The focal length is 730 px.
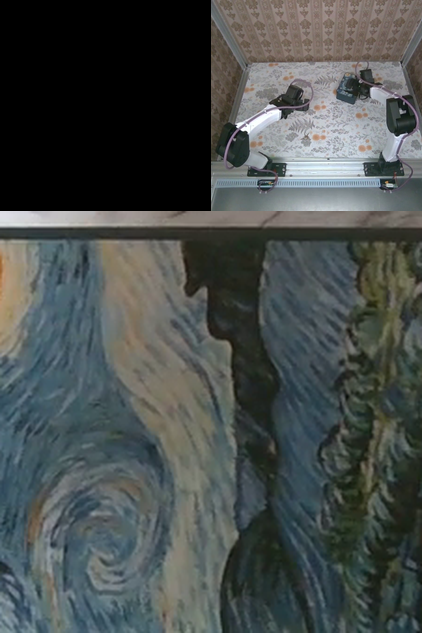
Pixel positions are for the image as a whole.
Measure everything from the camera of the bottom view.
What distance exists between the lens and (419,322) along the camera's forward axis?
10.9 centimetres

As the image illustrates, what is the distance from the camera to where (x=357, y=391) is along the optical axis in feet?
0.361

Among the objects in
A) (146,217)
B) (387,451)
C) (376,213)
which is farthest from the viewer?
(146,217)

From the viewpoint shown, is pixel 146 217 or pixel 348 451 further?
pixel 146 217

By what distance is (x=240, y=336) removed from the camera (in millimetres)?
117

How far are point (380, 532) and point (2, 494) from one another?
0.210 feet

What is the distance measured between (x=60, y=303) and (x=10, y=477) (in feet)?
0.103

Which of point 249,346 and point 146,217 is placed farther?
point 146,217

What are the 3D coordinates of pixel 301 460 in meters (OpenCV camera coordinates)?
(0.014, 0.006, 0.111)

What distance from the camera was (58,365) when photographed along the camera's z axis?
0.126 meters

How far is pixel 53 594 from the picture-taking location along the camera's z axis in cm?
12.2

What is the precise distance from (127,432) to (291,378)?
0.029m

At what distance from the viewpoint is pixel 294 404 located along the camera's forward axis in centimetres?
11.3

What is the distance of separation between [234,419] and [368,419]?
0.069ft

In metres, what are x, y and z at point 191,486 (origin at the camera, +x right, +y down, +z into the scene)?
(-0.003, 0.010, 0.116)

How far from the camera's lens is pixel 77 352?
12.6 cm

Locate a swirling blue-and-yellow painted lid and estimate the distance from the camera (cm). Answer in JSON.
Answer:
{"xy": [227, 512], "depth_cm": 11.4}

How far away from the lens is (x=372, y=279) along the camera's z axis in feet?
0.367
